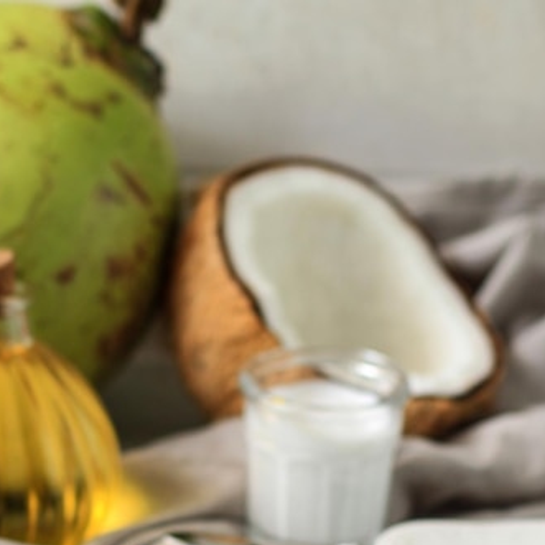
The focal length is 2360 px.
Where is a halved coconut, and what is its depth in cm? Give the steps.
Pixel: (325, 288)
Endpoints: (183, 236), (503, 358)
Size in the image = √((503 - 183)² + (358 - 236)²) = 342 px
Real size ≈ 15.6 cm
Depth = focal length · real size / size in the image = 2360 · 15.6 / 342 = 107.6 cm
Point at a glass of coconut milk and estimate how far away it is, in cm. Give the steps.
Pixel: (321, 443)
Endpoints: (315, 544), (326, 353)
Size in the image = √((326 - 315)² + (544 - 353)²) = 191 px
Real size ≈ 7.7 cm
Depth = focal length · real size / size in the image = 2360 · 7.7 / 191 = 95.1 cm
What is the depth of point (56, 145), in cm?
101.8
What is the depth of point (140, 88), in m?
1.075
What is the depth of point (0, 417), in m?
0.930
